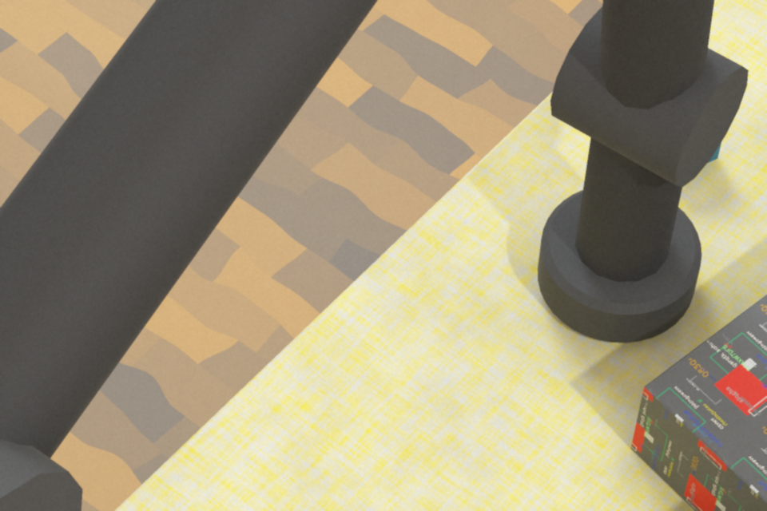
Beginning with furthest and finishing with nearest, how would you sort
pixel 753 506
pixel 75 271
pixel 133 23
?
pixel 133 23 → pixel 753 506 → pixel 75 271

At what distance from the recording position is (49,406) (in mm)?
523

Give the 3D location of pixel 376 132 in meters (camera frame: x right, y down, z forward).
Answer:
(-0.008, -0.144, 2.358)

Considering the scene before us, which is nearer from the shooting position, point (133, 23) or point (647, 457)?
point (647, 457)

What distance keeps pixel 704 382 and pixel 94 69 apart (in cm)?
153.1

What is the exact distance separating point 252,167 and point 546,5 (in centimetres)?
195.3

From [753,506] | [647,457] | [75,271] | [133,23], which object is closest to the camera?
[75,271]

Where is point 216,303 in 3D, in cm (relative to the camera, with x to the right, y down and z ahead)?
(-18.3, 5.3, 221.8)

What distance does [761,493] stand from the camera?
0.955 meters

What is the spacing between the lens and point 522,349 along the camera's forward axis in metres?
1.074

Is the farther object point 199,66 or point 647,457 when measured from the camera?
point 647,457

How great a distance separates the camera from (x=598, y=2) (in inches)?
97.54

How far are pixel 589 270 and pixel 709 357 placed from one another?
0.303ft

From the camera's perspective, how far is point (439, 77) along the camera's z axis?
240.7 centimetres

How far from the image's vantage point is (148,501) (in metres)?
1.020

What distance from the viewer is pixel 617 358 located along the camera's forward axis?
1071 mm

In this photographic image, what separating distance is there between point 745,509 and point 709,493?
27mm

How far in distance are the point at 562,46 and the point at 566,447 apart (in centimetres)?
144.5

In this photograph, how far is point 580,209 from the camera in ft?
3.424

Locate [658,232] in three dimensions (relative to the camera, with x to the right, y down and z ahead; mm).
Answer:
(140, -12, 1028)

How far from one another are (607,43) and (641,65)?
2.0 centimetres

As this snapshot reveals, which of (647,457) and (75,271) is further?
(647,457)

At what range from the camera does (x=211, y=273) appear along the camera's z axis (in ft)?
7.352
